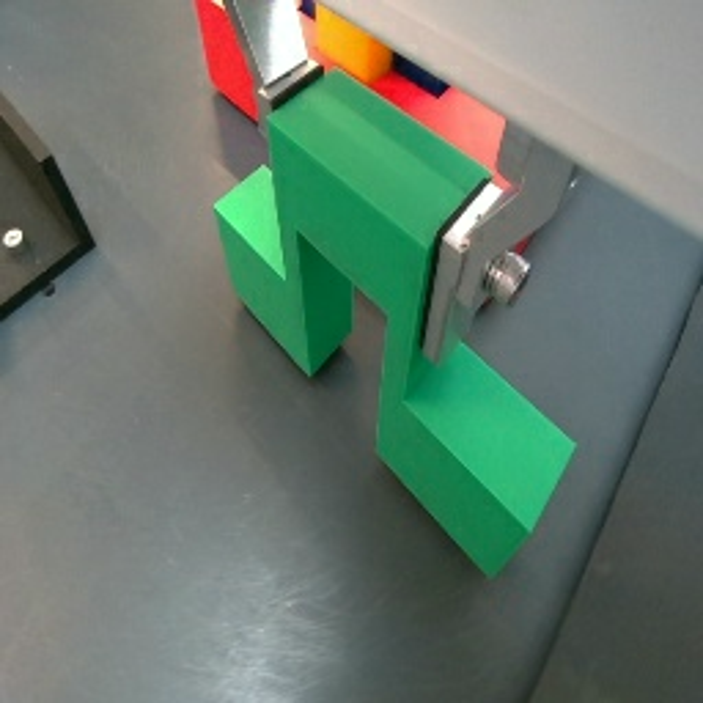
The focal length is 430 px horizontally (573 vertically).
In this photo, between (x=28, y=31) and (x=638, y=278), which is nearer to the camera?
(x=638, y=278)

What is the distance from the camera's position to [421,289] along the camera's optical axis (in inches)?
4.66

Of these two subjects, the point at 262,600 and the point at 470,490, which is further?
the point at 262,600

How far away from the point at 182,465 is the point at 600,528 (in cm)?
18.9

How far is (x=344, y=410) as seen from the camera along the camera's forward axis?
0.684ft

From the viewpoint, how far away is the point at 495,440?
0.481 ft

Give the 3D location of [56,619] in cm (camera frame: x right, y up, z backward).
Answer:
(-11.4, -8.0, -16.8)

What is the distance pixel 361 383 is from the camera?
21.5 cm

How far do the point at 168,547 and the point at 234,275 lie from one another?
102 mm

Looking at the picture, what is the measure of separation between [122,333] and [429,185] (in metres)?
0.177

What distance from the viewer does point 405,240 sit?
0.113 m

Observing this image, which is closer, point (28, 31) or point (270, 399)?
point (270, 399)

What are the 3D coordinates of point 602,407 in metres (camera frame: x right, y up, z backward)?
(0.130, -0.021, -0.213)

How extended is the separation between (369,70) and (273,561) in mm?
188

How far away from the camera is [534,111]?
69 millimetres

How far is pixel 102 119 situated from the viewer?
11.68 inches

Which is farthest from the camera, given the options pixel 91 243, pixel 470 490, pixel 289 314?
pixel 91 243

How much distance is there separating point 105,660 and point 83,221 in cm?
16.9

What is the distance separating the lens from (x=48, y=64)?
0.322 m

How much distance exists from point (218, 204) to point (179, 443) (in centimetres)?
8.6

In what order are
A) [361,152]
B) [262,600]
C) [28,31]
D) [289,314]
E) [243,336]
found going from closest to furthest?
1. [361,152]
2. [262,600]
3. [289,314]
4. [243,336]
5. [28,31]

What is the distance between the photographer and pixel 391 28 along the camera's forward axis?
81mm

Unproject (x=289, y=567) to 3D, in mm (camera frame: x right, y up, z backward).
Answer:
(-22, -68, -178)
